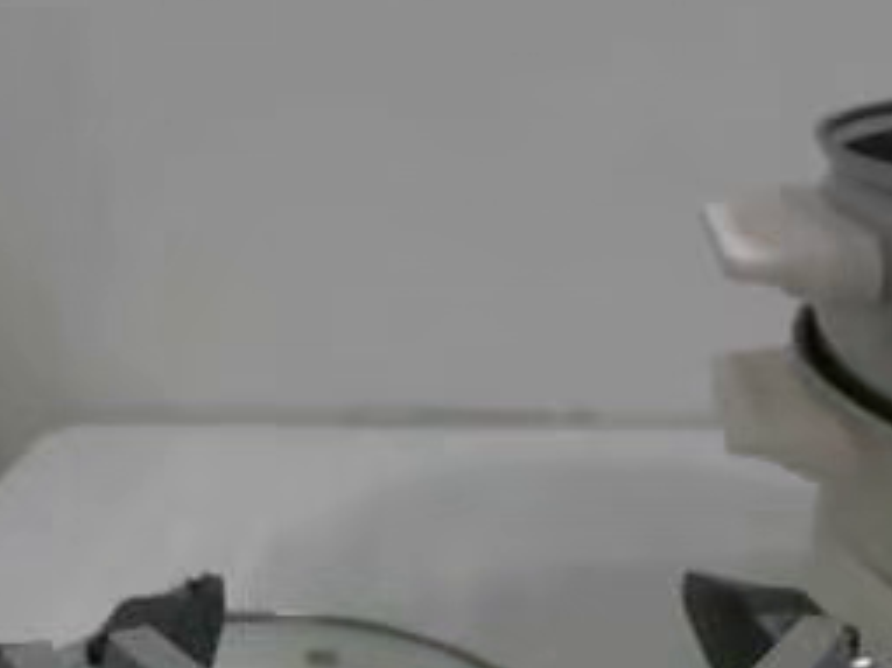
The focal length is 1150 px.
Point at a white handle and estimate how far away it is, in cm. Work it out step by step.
Position in the image: (788, 246)
Edges: (715, 244), (879, 244)
Size in the image = 879 - 715 = 164 px
True size ≈ 4.7 cm
Depth = focal length × true size / size in the image = 1150 × 4.7 / 164 = 33.0 cm
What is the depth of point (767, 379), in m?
0.392
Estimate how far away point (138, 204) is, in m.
0.702
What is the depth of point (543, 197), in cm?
67.6
